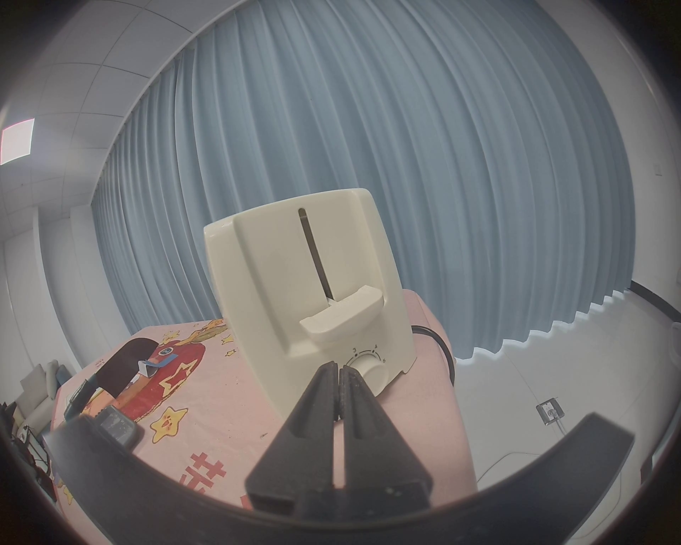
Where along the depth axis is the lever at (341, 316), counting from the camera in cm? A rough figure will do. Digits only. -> 9
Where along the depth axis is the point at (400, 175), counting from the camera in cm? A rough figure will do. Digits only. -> 68
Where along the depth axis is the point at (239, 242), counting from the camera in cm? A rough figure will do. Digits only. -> 8
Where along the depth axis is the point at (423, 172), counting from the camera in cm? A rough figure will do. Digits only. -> 67
